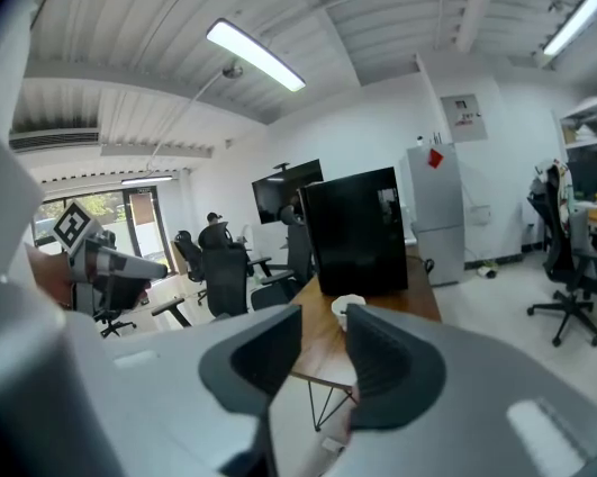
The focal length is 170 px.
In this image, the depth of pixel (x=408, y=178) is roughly 57.3 inches.
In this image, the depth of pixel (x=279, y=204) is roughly 99.8 inches.
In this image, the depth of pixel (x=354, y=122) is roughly 76.4 inches.
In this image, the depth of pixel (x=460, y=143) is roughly 47.9 inches.
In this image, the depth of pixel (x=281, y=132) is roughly 103.7 inches.
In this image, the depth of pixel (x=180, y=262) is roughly 180.3 inches.
